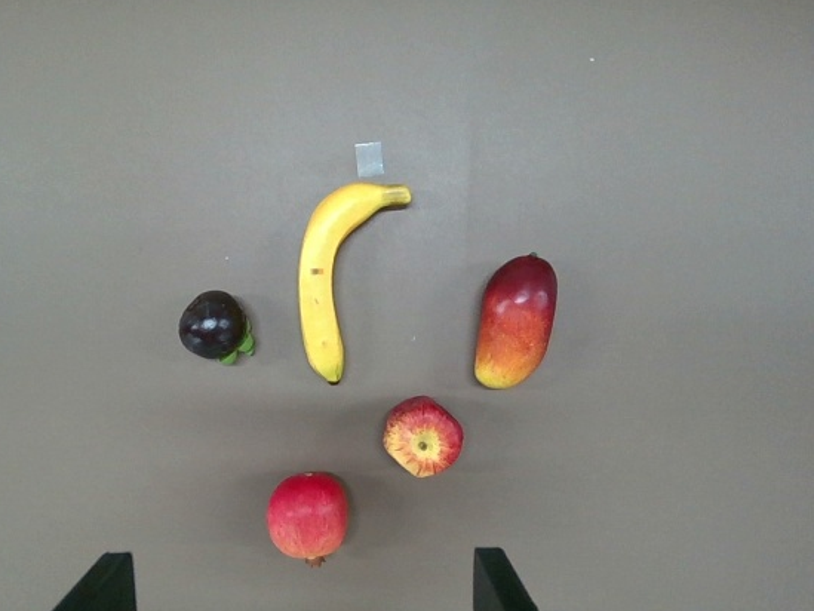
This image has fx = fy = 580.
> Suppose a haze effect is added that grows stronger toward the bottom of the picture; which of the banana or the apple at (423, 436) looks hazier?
the apple
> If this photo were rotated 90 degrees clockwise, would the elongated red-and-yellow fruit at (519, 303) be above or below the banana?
below
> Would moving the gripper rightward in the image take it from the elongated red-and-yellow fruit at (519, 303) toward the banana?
no
